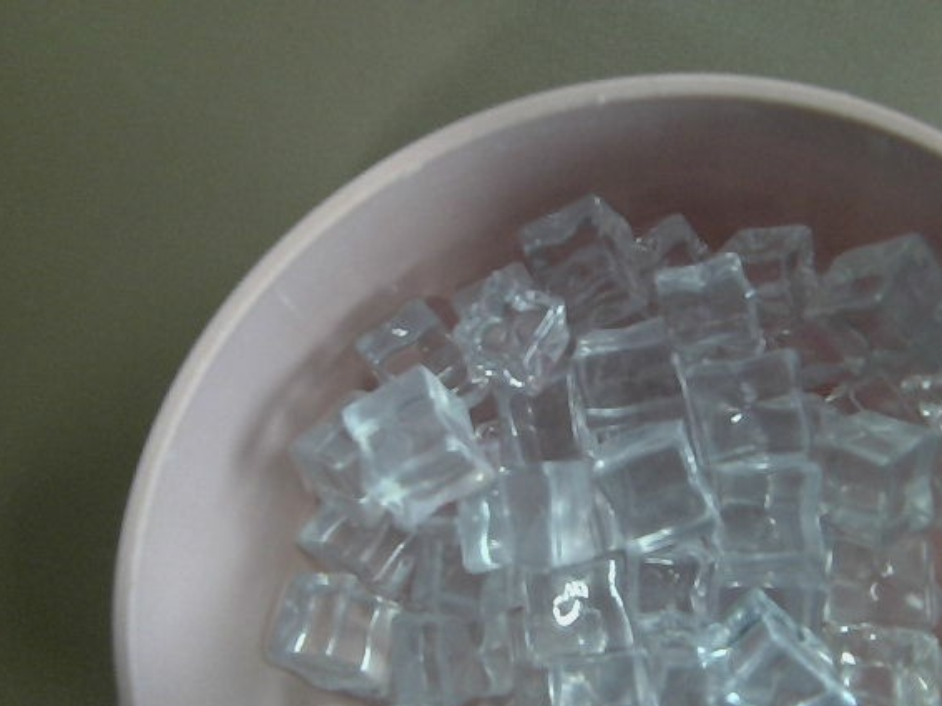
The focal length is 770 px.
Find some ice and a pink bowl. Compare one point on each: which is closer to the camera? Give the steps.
Ice: pixel (331, 635), depth ≈ 18.5 cm
Pink bowl: pixel (726, 150), depth ≈ 14.5 cm
Comparison: 14.5 < 18.5
Answer: pink bowl
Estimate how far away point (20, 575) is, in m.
0.229
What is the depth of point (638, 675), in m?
0.166
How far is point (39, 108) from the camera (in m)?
0.211
